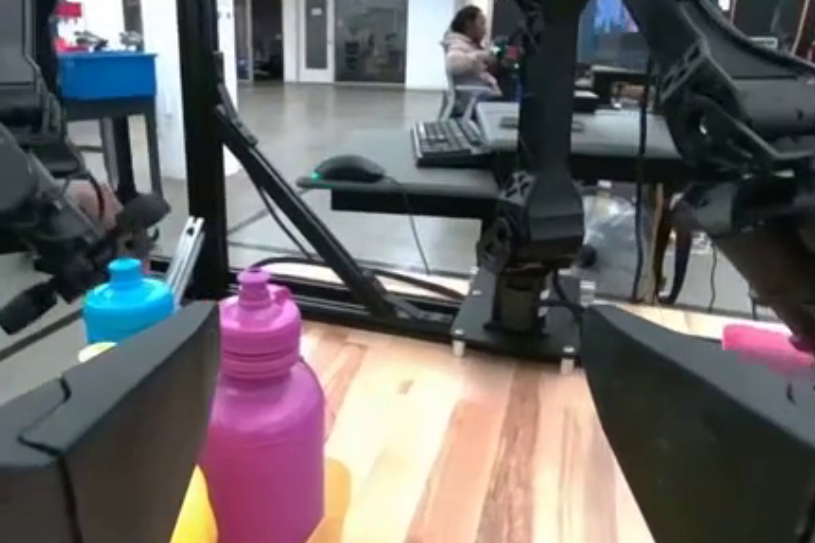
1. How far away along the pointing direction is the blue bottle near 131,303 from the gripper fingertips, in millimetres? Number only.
193
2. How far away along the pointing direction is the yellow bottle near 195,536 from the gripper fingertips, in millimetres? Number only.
98
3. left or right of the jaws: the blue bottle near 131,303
left
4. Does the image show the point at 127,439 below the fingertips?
Yes.
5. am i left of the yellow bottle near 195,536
No.
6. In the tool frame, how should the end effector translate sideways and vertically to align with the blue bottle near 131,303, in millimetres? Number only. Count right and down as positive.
-124, 98
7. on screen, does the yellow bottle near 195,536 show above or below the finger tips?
Below.
